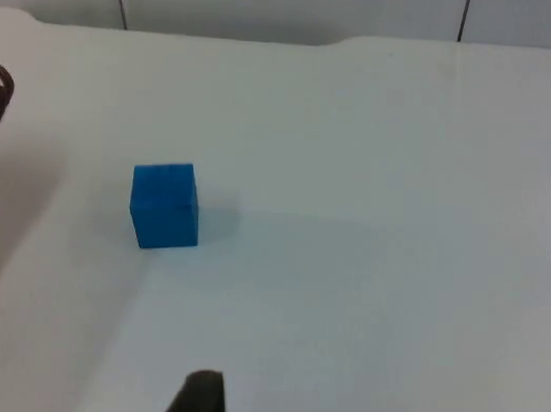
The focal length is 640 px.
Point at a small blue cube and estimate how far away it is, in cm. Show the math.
Location: (163, 207)
Opposite edges: (162, 164), (165, 246)
Apparent size = √((165 - 162)² + (246 - 164)²) = 82 px
True size ≈ 6.5 cm
Distance = focal length · true size / apparent size = 640 · 6.5 / 82 = 50.7 cm
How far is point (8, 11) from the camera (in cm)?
75.2
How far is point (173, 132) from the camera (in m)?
0.605
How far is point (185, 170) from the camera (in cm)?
50.6
